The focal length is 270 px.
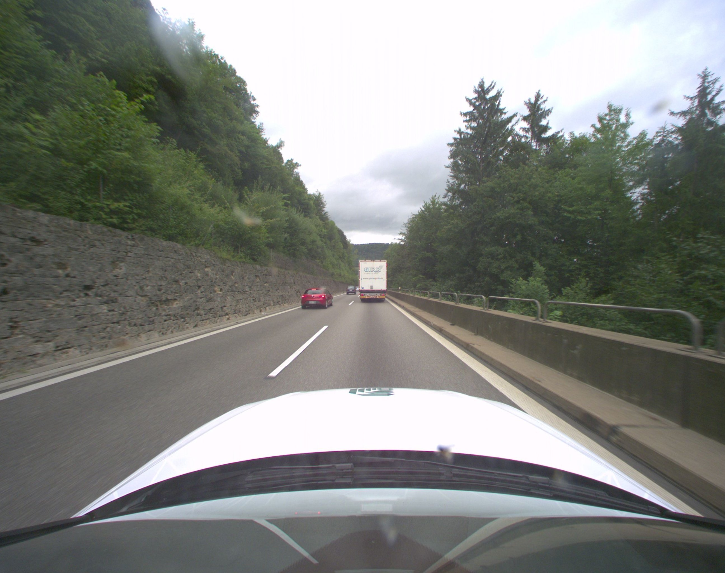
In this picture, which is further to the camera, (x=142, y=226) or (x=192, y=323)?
(x=192, y=323)

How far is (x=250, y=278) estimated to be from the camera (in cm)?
1538

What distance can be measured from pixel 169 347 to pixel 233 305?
5879 mm

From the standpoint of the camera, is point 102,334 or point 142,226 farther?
point 142,226

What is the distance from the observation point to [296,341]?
7581 millimetres

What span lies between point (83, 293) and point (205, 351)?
299 centimetres

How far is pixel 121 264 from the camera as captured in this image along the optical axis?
7.42 meters

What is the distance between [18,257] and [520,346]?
392 inches

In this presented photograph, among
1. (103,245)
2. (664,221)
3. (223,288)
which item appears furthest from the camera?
(664,221)

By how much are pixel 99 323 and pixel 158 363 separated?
2.38 metres

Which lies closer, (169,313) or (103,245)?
(103,245)

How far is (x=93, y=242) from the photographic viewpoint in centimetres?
681

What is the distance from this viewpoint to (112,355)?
20.1 ft

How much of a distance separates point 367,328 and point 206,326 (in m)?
6.00

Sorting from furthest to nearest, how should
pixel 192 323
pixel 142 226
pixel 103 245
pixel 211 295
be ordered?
pixel 211 295, pixel 192 323, pixel 142 226, pixel 103 245

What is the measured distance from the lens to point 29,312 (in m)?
5.14

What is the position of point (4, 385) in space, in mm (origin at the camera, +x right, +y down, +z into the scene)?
(-5725, 1565, 4275)

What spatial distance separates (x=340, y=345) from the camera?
23.0ft

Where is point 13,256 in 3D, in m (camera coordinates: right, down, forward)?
(-6.73, -0.52, 5.16)

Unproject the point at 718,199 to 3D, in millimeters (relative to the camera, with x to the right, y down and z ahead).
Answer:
(14284, -3435, 11046)

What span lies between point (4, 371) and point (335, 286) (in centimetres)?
4642

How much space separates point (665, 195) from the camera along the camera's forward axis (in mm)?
12687

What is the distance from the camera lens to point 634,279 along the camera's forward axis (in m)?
11.4
